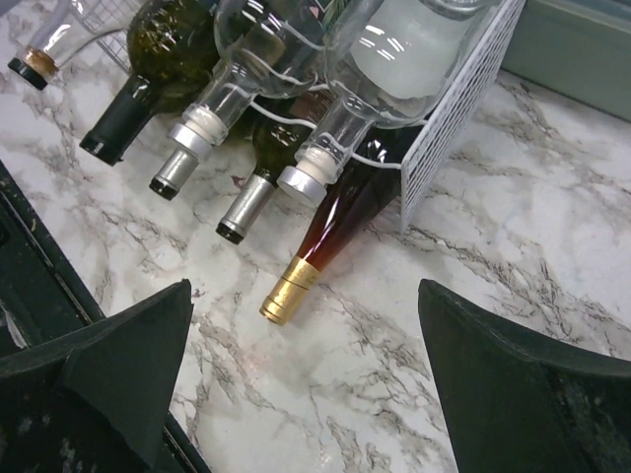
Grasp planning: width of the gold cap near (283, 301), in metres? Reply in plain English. From the image, the width of the gold cap near (283, 301) is estimated at 0.029 metres.
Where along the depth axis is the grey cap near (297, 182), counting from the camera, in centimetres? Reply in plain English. Along the camera's viewing axis, the grey cap near (297, 182) is 24.9 centimetres out.
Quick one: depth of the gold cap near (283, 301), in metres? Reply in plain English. From the lens, the gold cap near (283, 301) is about 0.351 metres away.
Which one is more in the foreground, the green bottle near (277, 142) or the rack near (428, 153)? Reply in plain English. Comparing the green bottle near (277, 142) and the rack near (428, 153), the smaller distance from the camera belongs to the rack.
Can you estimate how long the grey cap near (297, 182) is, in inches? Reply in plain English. The actual length of the grey cap near (297, 182) is close to 1.2 inches.
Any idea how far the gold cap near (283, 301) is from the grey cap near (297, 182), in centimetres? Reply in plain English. Between the gold cap near (283, 301) and the grey cap near (297, 182), the distance is 13.8 centimetres.
